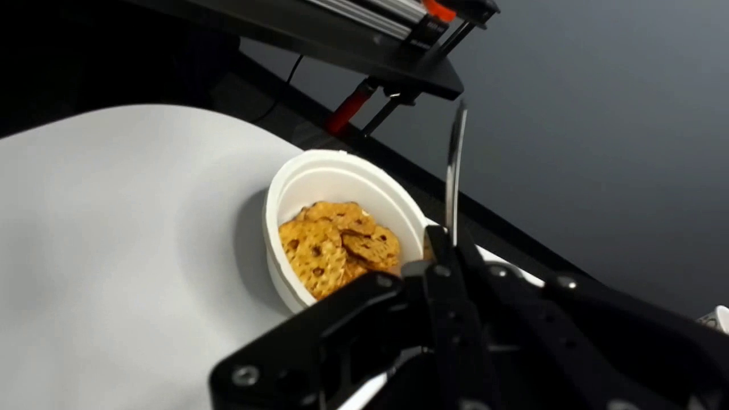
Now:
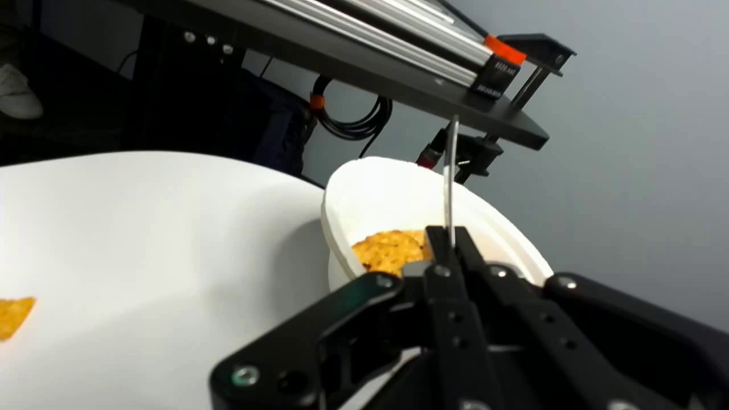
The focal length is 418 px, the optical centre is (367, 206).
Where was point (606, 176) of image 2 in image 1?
[529, 83]
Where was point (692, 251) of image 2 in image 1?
[584, 157]
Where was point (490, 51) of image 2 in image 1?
[424, 11]
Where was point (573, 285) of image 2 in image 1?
on the gripper
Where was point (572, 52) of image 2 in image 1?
[496, 10]
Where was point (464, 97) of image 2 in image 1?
[395, 53]
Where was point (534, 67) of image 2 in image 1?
[462, 21]
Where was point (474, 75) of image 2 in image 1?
[408, 30]
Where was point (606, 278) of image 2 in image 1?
[512, 173]
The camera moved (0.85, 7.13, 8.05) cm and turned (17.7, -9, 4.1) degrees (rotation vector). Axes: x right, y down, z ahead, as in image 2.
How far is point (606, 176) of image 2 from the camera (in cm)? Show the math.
Same point in image 1: (529, 83)
Lens distortion: small
Without the rotation = (529, 83) rotated by (-17.7, 9, -4.1) degrees = (595, 198)
Shift in y = 198 - 176 = 22 px
Pixels from centre = 198 - 206 = -8 px
Depth = (focal length * move down - pixels from centre * move ahead) / shift = (418 * 7.13 - (-8) * 8.05) / 22 = (2980.34 - (-64.4)) / 22 = 3044.74 / 22 = 138.4 cm
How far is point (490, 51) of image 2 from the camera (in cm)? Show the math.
Same point in image 1: (424, 11)
Lens distortion: small
Without the rotation = (424, 11) rotated by (-17.7, 9, -4.1) degrees = (476, 144)
Shift in y = 144 - 51 = 93 px
Pixels from centre = 144 - 206 = -62 px
Depth = (focal length * move down - pixels from centre * move ahead) / shift = (418 * 7.13 - (-62) * 8.05) / 93 = (2980.34 - (-499.1)) / 93 = 3479.44 / 93 = 37.4 cm
